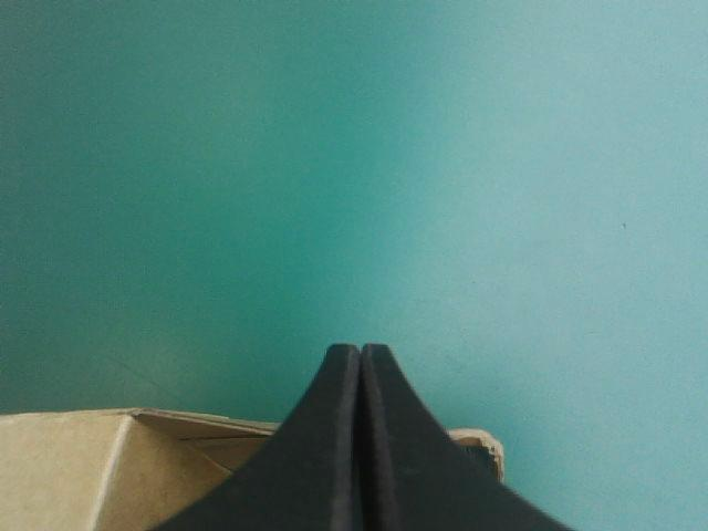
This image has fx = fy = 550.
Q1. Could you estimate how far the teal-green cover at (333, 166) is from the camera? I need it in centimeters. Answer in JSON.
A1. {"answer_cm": 37.6}

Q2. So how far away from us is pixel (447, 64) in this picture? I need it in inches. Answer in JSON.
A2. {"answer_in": 14.9}

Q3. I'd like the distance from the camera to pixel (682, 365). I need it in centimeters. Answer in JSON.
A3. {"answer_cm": 29.1}

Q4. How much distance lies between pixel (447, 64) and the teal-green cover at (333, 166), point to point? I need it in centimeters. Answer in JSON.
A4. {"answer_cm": 10.5}

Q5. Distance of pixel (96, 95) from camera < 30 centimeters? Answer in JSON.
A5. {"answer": false}

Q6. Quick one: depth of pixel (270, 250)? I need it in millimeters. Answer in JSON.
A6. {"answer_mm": 367}

